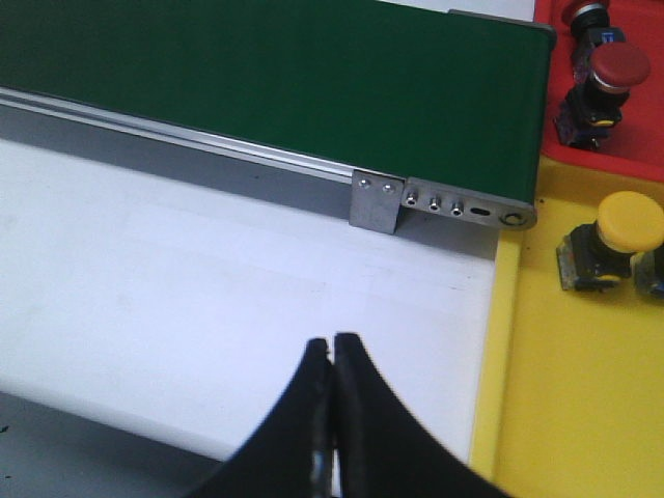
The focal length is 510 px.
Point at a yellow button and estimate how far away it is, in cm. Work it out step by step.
Location: (632, 220)
Edge pixels: (630, 191), (630, 252)
Span in pixels = 252 - 191 = 61 px
Actual span ≈ 3.7 cm
Depth = focal length * actual span / span in pixels = 510 * 3.7 / 61 = 30.9 cm
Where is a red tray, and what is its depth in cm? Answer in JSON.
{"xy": [623, 156], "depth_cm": 39.9}
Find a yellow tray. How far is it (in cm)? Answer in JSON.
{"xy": [550, 416], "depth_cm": 31.3}
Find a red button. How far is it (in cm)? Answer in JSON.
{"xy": [619, 64], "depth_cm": 34.2}
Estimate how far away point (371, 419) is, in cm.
7.8
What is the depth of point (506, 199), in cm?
30.5
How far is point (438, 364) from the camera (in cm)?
33.0
